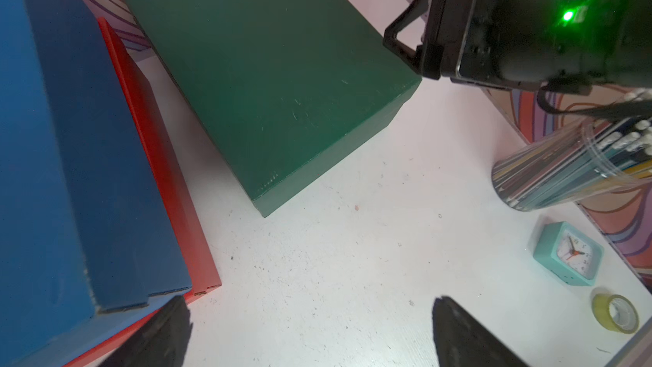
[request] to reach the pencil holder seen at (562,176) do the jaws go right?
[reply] Yes.
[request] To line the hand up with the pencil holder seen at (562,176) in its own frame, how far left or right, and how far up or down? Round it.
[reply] 12 inches right / 3 inches down.
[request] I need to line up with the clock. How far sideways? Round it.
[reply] 14 inches right.
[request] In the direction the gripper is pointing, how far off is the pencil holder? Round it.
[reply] 8 inches.
